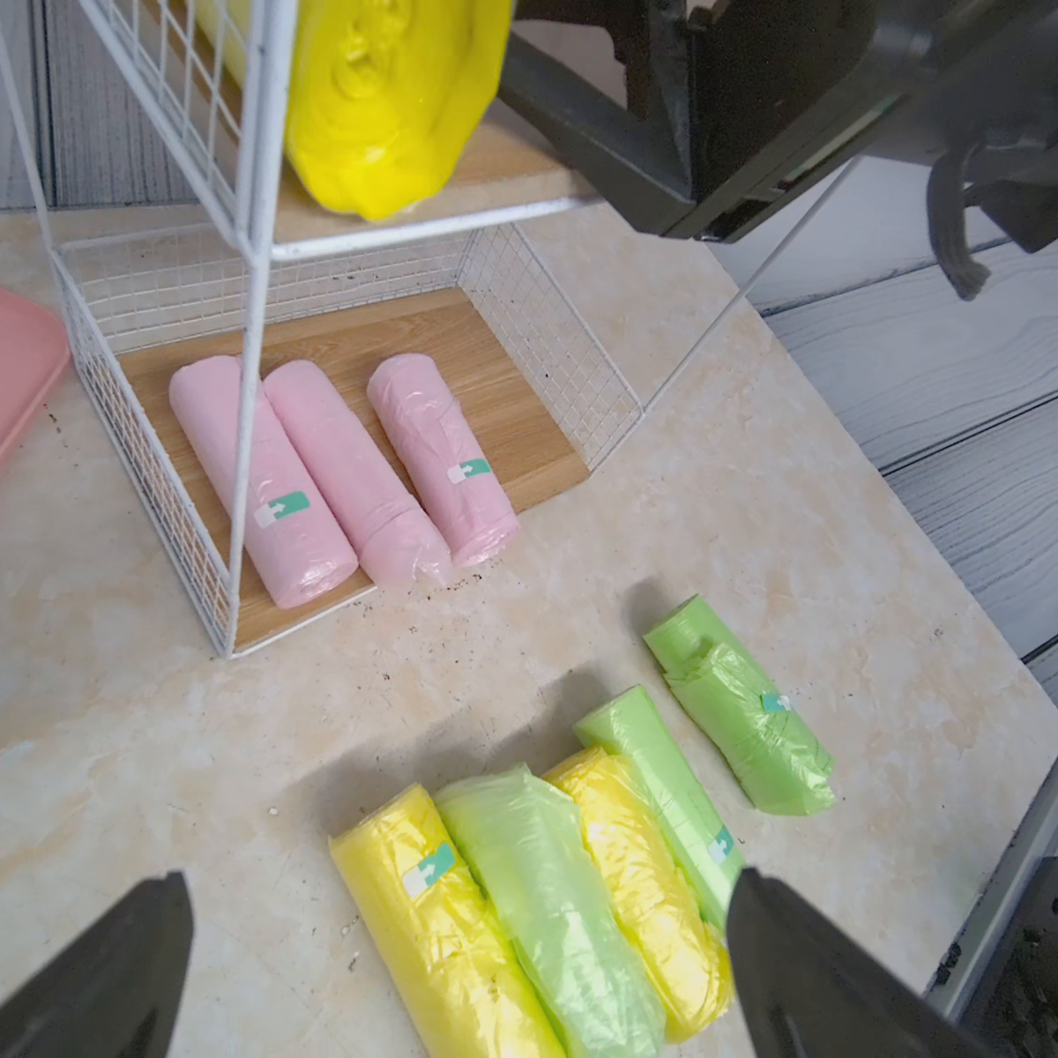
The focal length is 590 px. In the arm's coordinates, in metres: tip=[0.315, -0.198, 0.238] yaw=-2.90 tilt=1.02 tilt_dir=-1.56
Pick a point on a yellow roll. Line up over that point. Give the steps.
Yellow roll: pixel (449, 957)
Where the gripper would land: (279, 911)
Gap right in the picture: about 0.067 m
Gap up in the picture: about -0.016 m
Picture right, in the arm's axes = (cos(yaw), sin(yaw)) = (cos(-2.90), sin(-2.90)) = (-0.971, -0.239)
Picture up, in the arm's axes = (-sin(yaw), cos(yaw)) = (0.239, -0.971)
Move = gap right * picture right + gap up * picture up = 0.067 * (-0.971, -0.239) + (-0.016) * (0.239, -0.971) = (-0.069, 0.000) m
Goal = tip + move = (0.315, -0.198) + (-0.069, 0.000) = (0.246, -0.198) m
Distance to move = sqrt((-0.069)^2 + 0.000^2) = 0.069 m
Lined up to begin with (within 0.02 m)? 0.069 >= 0.02, so no
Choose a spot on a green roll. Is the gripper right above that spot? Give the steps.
Green roll: pixel (513, 821)
Where the gripper would land: (279, 911)
Gap right in the picture: about 0.094 m
Gap up in the picture: about 0.035 m
Picture right, in the arm's axes = (cos(yaw), sin(yaw)) = (cos(-2.90), sin(-2.90)) = (-0.971, -0.239)
Picture up, in the arm's axes = (-sin(yaw), cos(yaw)) = (0.239, -0.971)
Move = gap right * picture right + gap up * picture up = 0.094 * (-0.971, -0.239) + 0.035 * (0.239, -0.971) = (-0.083, -0.056) m
Goal = tip + move = (0.315, -0.198) + (-0.083, -0.056) = (0.232, -0.254) m
Distance to move = sqrt((-0.083)^2 + (-0.056)^2) = 0.100 m
Lined up (within 0.02 m)? 0.100 >= 0.02, so no
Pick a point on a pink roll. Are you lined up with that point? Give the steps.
Pink roll: pixel (295, 541)
Where the gripper would land: (279, 911)
Gap right in the picture: about -0.018 m (measured parallel to the ground, though from here the point appears right of the landing spot)
Gap up in the picture: about 0.151 m
Picture right, in the arm's axes = (cos(yaw), sin(yaw)) = (cos(-2.90), sin(-2.90)) = (-0.971, -0.239)
Picture up, in the arm's axes = (-sin(yaw), cos(yaw)) = (0.239, -0.971)
Move = gap right * picture right + gap up * picture up = -0.018 * (-0.971, -0.239) + 0.151 * (0.239, -0.971) = (0.054, -0.142) m
Goal = tip + move = (0.315, -0.198) + (0.054, -0.142) = (0.369, -0.340) m
Distance to move = sqrt(0.054^2 + (-0.142)^2) = 0.152 m
Lined up (within 0.02 m)? 0.152 >= 0.02, so no
